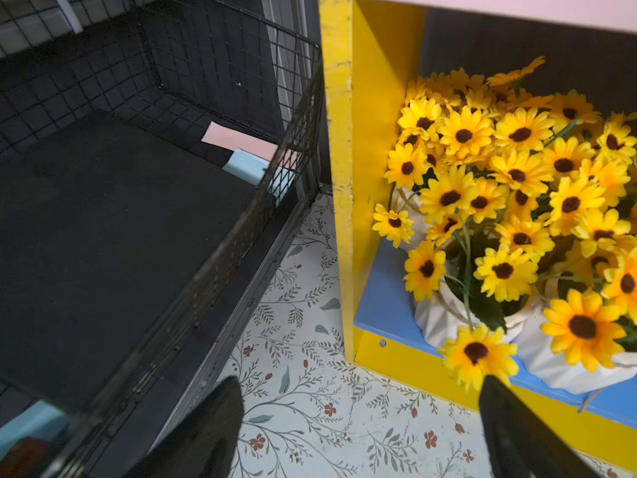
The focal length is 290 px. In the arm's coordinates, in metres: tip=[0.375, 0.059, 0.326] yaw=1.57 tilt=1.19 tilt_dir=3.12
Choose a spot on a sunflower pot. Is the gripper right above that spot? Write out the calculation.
Sunflower pot: at (440, 315)
Going straight down, the gripper lands at: (349, 464)
Error right in the picture ≈ 0.072 m
Error up in the picture ≈ 0.078 m
Picture right, in the arm's axes = (cos(yaw), sin(yaw)) = (cos(1.57), sin(1.57)) = (0.001, 1.000)
Picture up, in the arm's axes = (-sin(yaw), cos(yaw)) = (-1.000, 0.001)
Move = error right * picture right + error up * picture up = 0.072 * (0.001, 1.000) + 0.078 * (-1.000, 0.001) = (-0.078, 0.072) m
Target = tip + move = (0.375, 0.059) + (-0.078, 0.072) = (0.297, 0.131) m
Length of the move = sqrt((-0.078)^2 + 0.072^2) = 0.106 m
Lined up (within 0.02 m)? 0.106 >= 0.02, so no
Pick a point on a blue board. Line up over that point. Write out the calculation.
Blue board: at (623, 403)
Going straight down, the gripper lands at: (349, 464)
Error right in the picture ≈ 0.236 m
Error up in the picture ≈ 0.028 m
Picture right, in the arm's axes = (cos(yaw), sin(yaw)) = (cos(1.57), sin(1.57)) = (0.001, 1.000)
Picture up, in the arm's axes = (-sin(yaw), cos(yaw)) = (-1.000, 0.001)
Move = error right * picture right + error up * picture up = 0.236 * (0.001, 1.000) + 0.028 * (-1.000, 0.001) = (-0.028, 0.236) m
Target = tip + move = (0.375, 0.059) + (-0.028, 0.236) = (0.347, 0.295) m
Length of the move = sqrt((-0.028)^2 + 0.236^2) = 0.238 m
Lined up already (within 0.02 m)? 0.238 >= 0.02, so no
